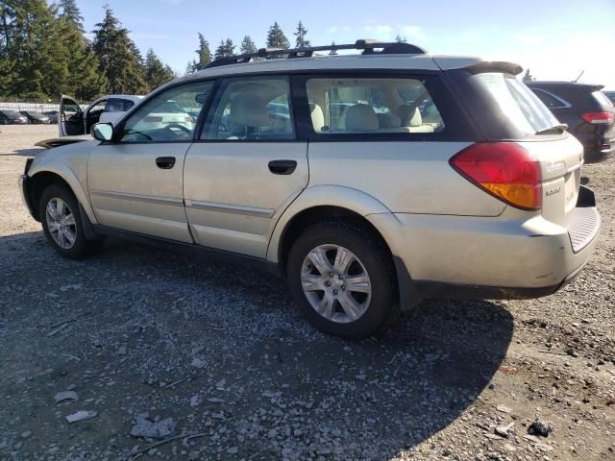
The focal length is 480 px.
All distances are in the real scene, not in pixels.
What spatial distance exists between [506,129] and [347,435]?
6.06ft

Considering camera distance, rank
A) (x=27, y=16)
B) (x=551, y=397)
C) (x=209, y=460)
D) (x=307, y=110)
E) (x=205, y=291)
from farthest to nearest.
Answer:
1. (x=27, y=16)
2. (x=205, y=291)
3. (x=307, y=110)
4. (x=551, y=397)
5. (x=209, y=460)

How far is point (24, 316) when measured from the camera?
11.8 feet

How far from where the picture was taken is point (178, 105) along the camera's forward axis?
419 cm

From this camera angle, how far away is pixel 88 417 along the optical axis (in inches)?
97.8

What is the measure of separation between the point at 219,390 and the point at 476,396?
142cm

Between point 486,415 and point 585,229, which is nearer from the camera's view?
point 486,415

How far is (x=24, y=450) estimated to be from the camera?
2.26m

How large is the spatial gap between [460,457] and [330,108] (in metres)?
2.26

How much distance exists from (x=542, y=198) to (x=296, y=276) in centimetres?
161

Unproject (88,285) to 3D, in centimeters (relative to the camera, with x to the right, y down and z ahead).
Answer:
(-191, 48, 421)

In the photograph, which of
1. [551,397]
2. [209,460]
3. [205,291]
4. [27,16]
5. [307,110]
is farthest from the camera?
[27,16]

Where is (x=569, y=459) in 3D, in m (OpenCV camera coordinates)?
(1.18, 1.04, 2.18)

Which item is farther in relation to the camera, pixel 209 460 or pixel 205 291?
pixel 205 291

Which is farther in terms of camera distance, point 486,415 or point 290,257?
point 290,257

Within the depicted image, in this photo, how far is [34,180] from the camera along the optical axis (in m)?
5.02

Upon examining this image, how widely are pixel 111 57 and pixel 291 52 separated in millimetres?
82995

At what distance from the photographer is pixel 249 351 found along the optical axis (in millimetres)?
3109

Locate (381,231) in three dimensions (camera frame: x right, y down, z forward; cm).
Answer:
(44, 1, 290)

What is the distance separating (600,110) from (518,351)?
6.21 metres

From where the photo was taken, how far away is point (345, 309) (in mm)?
3178

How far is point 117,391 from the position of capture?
2697mm

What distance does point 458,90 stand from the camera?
2.81 metres
